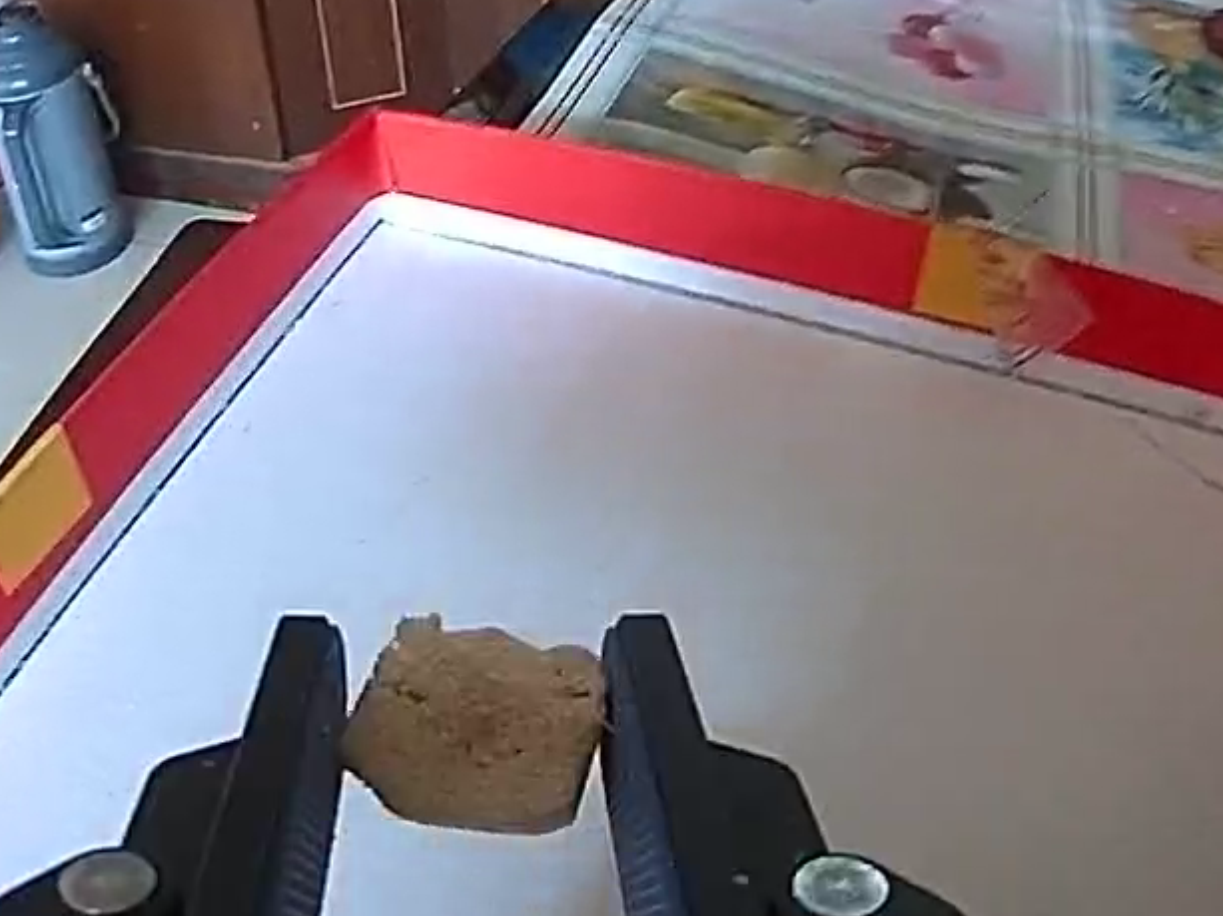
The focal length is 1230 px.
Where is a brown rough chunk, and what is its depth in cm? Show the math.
Pixel: (479, 725)
Edge pixels: (453, 831), (494, 627)
Size in pixels = sqrt((494 - 453)**2 + (831 - 627)**2) = 208 px
True size ~ 2.1 cm
Distance = focal length * true size / size in pixels = 1230 * 2.1 / 208 = 12.4 cm
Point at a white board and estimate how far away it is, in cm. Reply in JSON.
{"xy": [978, 551], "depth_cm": 20.2}
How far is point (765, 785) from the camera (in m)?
0.091
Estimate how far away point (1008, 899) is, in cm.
15.0
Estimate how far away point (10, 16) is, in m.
1.476
